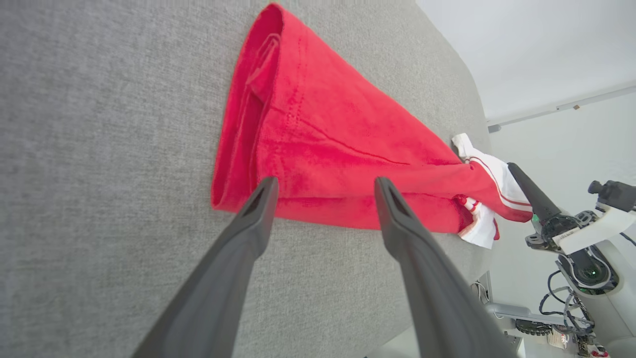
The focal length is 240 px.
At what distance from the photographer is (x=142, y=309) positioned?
96mm

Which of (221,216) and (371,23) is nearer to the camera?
(221,216)

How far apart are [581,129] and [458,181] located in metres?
1.181

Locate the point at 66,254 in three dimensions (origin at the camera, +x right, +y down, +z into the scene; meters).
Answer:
(-0.088, 0.029, 0.081)

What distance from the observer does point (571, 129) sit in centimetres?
96.5

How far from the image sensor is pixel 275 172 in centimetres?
11.7

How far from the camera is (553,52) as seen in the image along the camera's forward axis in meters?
0.690

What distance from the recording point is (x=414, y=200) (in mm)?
237

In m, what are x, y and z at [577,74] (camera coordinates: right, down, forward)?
(0.890, -0.331, 0.773)

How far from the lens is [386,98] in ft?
0.614

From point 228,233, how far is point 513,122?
1.457m

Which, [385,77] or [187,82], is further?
[385,77]

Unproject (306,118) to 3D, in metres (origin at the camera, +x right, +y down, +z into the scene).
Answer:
(-0.005, -0.027, 0.122)

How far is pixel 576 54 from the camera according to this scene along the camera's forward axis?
0.688 metres

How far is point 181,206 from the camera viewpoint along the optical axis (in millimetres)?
107

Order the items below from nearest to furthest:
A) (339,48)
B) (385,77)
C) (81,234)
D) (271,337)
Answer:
(81,234)
(271,337)
(339,48)
(385,77)

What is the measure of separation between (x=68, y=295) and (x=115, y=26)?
10.6 cm

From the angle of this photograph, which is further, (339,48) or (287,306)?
(339,48)

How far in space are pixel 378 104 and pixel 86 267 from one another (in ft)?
0.588

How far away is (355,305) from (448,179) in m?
0.153

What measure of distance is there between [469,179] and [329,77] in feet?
0.719

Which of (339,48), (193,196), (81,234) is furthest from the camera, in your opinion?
(339,48)

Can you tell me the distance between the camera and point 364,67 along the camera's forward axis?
0.217m
